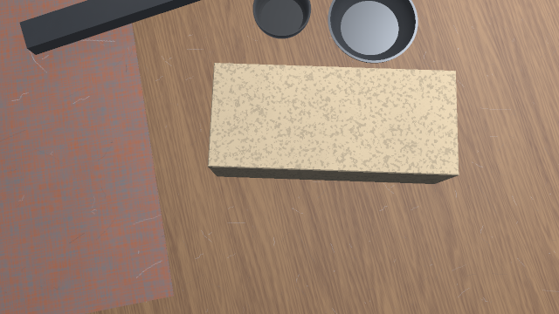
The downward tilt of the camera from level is 80 deg.
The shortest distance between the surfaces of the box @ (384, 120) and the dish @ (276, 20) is 4.3 cm.
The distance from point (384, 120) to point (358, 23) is 12.6 cm.
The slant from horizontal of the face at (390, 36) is 0 deg.
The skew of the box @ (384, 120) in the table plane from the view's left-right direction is 2 deg.
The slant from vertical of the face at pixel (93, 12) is 90 deg.
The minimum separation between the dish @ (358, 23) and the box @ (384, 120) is 2.1 cm.
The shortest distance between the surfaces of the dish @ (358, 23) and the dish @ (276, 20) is 1.6 cm.
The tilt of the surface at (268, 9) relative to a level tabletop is 1 deg.
